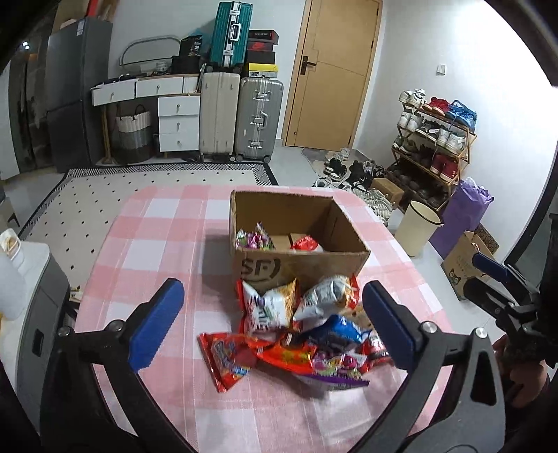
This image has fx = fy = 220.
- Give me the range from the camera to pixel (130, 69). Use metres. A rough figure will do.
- Roughly 1.5 metres
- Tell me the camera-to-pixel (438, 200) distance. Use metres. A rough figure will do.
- Roughly 1.5 metres
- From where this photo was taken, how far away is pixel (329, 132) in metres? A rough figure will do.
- Roughly 2.7 metres
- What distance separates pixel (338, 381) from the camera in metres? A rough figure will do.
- Roughly 0.2 metres
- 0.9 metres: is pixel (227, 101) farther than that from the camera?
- Yep
